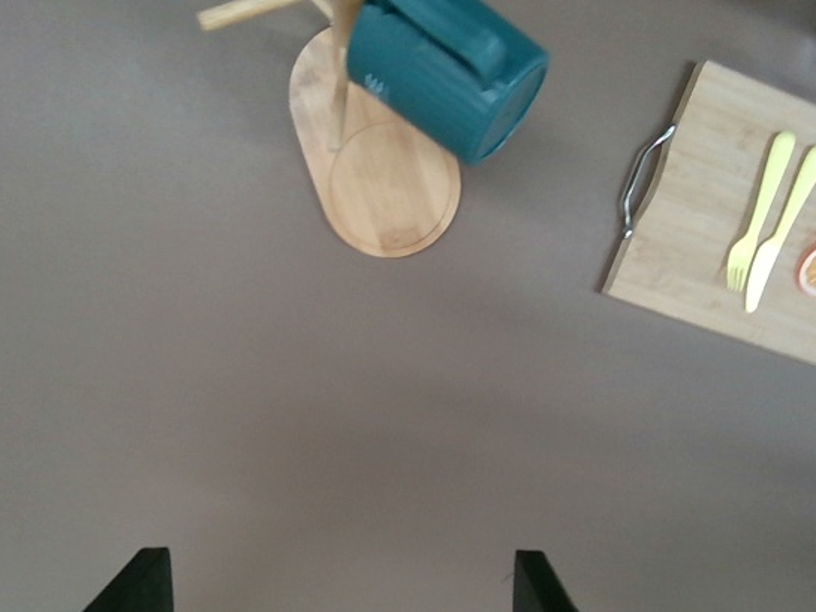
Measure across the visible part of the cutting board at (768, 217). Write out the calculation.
True span ≈ 24.0 cm
Edge pixels: (727, 334), (809, 102)
Span in the image = √((809 − 727)² + (334 − 102)²) = 246 px
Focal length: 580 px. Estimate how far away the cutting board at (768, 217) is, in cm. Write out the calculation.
Depth = focal length × true span ÷ span in the image = 580 × 24.0 ÷ 246 = 56.6 cm
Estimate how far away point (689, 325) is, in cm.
64.5
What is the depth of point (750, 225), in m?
0.596
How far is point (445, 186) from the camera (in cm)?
57.4
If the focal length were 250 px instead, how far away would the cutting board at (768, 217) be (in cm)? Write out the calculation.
Depth = focal length × true span ÷ span in the image = 250 × 24.0 ÷ 246 = 24.4 cm
